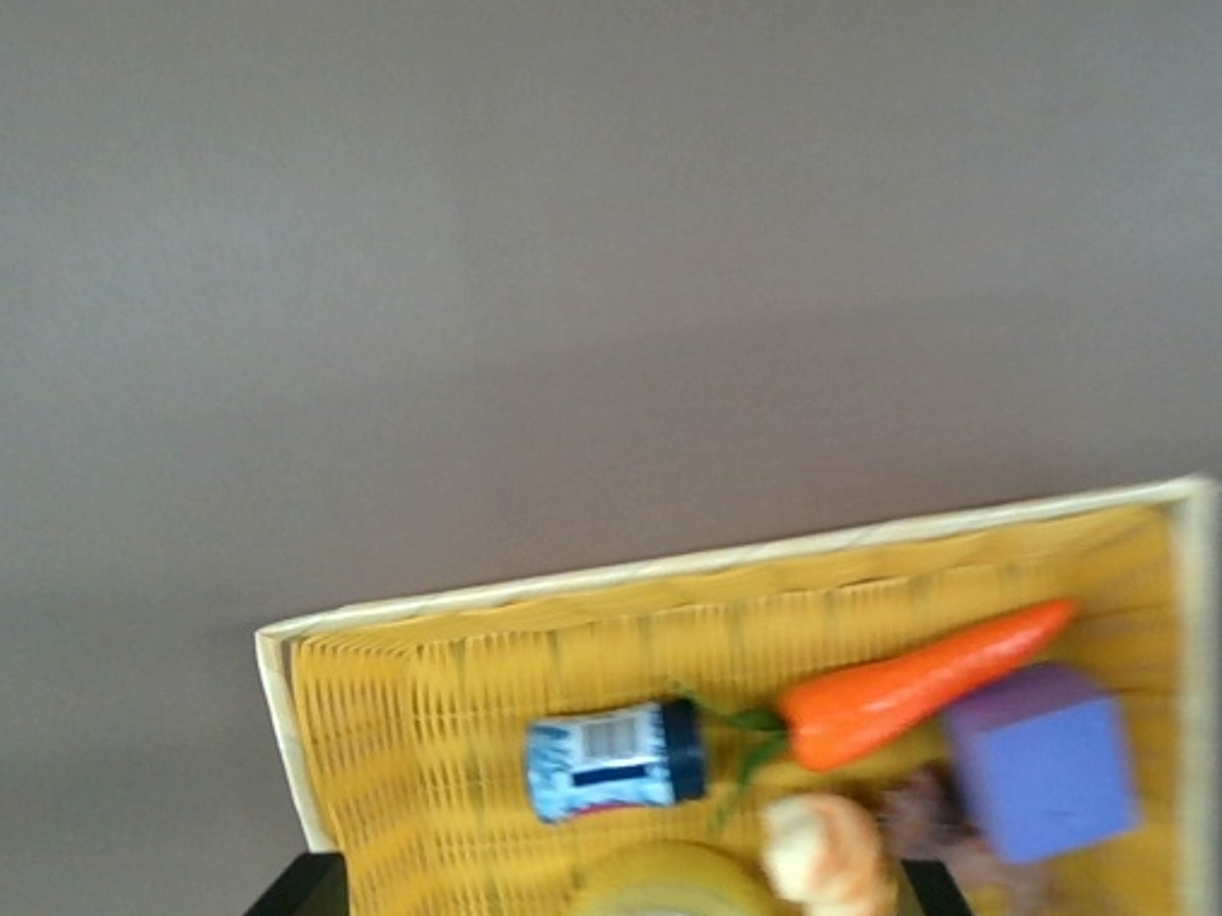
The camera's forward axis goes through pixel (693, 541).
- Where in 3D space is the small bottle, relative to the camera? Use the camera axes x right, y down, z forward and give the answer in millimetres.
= -25, 93, 405
